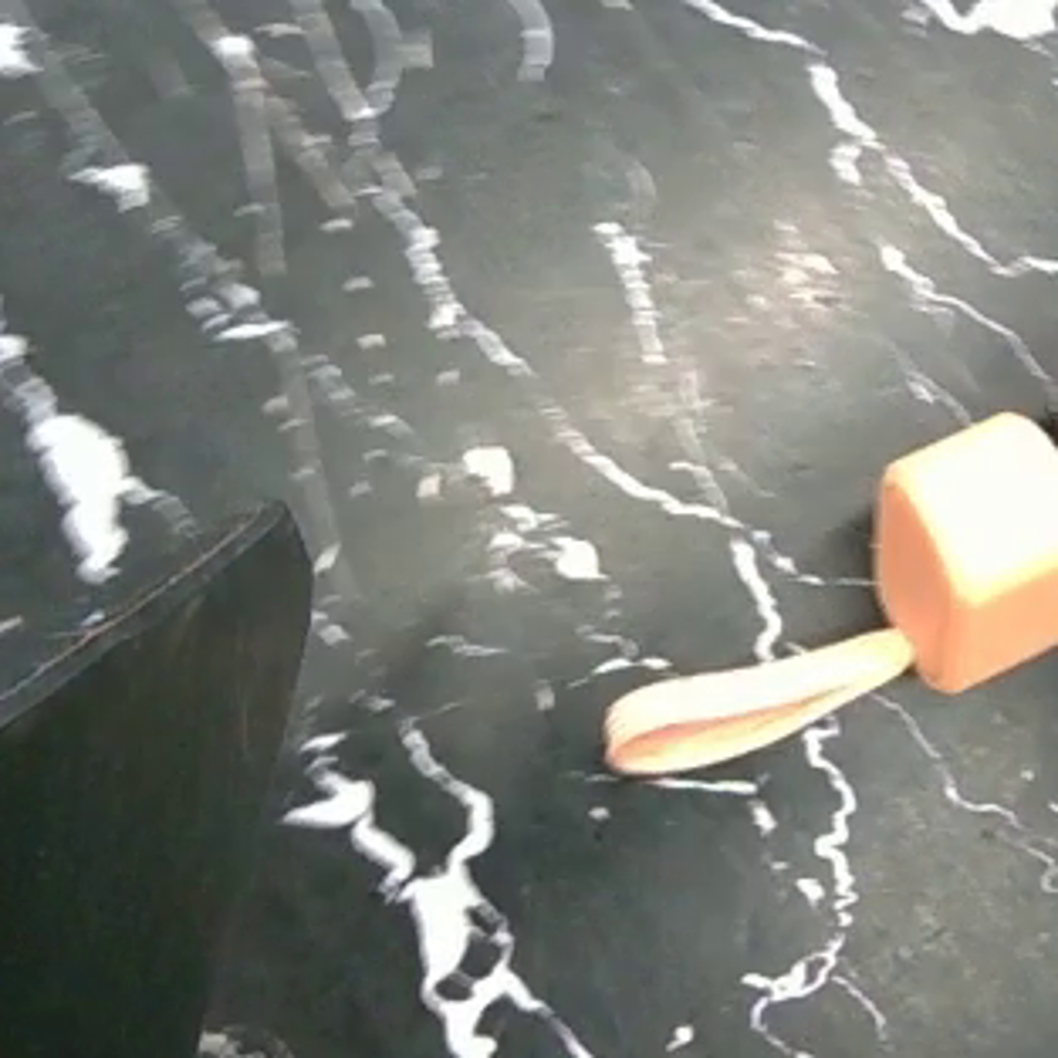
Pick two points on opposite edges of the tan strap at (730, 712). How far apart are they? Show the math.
True size ~ 5.2 cm
Endpoints: (605, 741), (902, 673)
Size in pixels = sqrt((902 - 605)**2 + (741 - 673)**2) = 305 px
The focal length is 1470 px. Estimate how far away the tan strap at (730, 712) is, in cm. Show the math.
Distance from the camera = focal length * true size / size in pixels = 1470 * 5.2 / 305 = 25.1 cm
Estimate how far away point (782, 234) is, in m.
0.268
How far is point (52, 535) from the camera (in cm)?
24.6
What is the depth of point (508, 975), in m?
0.243
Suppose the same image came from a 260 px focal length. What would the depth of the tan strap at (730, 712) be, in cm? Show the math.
Distance from the camera = focal length * true size / size in pixels = 260 * 5.2 / 305 = 4.4 cm
